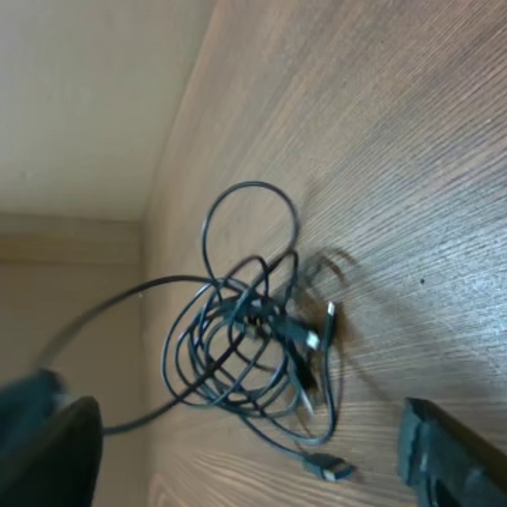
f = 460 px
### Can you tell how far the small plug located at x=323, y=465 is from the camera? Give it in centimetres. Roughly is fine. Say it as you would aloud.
twenty-eight centimetres

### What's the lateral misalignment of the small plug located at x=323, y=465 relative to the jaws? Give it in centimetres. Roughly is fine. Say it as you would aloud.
right four centimetres

